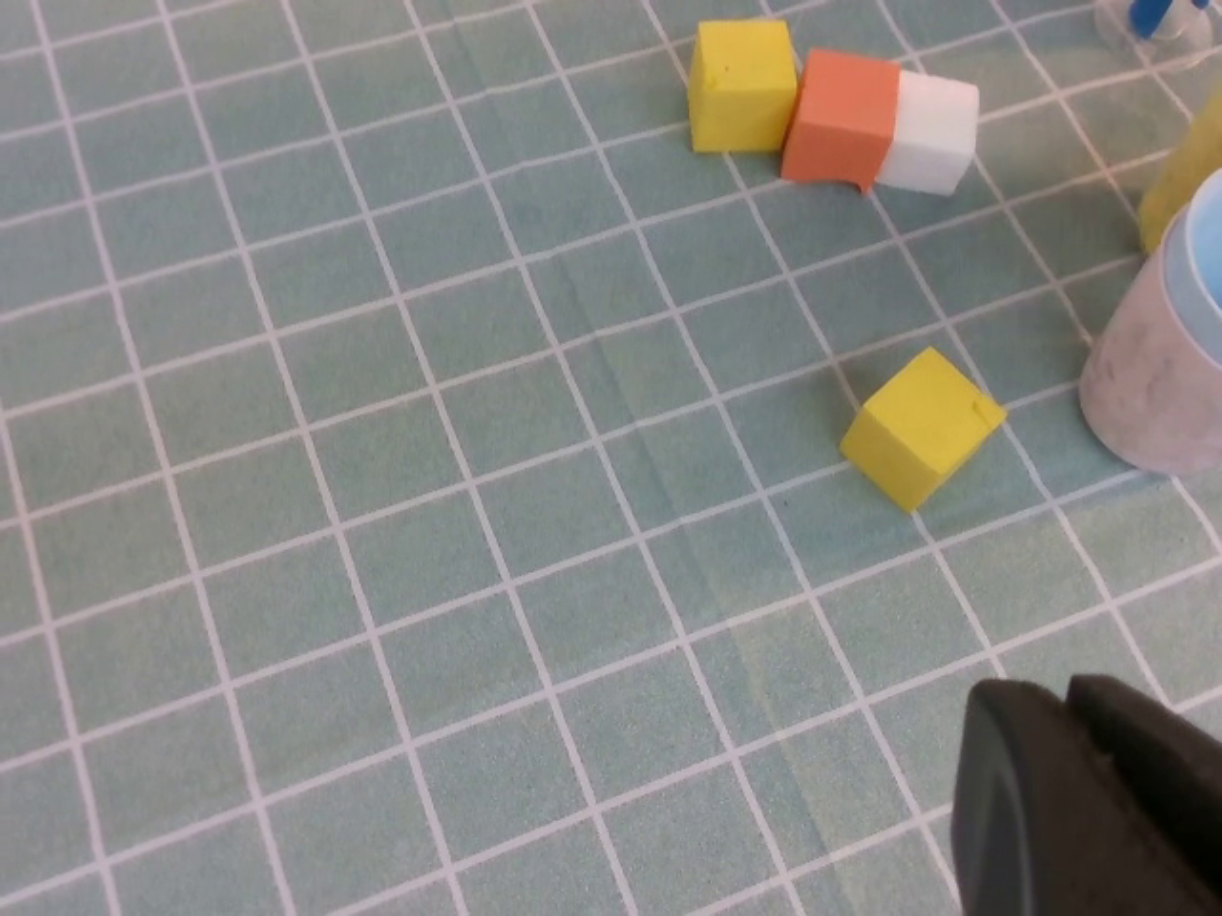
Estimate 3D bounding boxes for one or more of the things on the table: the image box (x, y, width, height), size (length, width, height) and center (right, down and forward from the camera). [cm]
yellow object: [840, 347, 166, 164]; [3.8, 3.6, 3.7]; [10.6, -0.6, 40.3] cm
orange cube: [781, 50, 118, 143]; [3.8, 3.6, 4.1]; [8.8, -12.8, 45.7] cm
yellow cube: [687, 21, 111, 132]; [3.9, 3.6, 4.0]; [4.9, -14.3, 46.3] cm
white cube: [876, 71, 104, 124]; [3.5, 3.1, 3.3]; [12.3, -12.4, 46.1] cm

